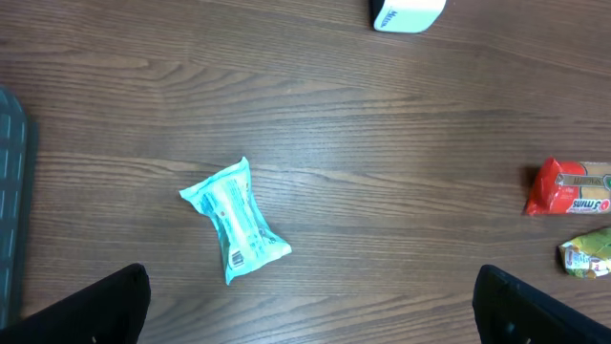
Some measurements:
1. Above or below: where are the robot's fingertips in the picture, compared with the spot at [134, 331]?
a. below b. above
b. above
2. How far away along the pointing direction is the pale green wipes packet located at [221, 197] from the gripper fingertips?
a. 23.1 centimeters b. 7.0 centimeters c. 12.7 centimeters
a. 23.1 centimeters
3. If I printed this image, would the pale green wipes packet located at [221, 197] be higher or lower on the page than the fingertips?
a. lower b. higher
b. higher
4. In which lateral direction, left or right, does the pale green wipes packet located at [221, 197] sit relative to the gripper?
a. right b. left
b. left
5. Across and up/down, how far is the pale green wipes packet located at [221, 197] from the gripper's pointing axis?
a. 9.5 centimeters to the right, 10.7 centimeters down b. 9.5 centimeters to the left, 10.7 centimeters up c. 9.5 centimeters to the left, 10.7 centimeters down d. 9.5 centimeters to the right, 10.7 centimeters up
c. 9.5 centimeters to the left, 10.7 centimeters down
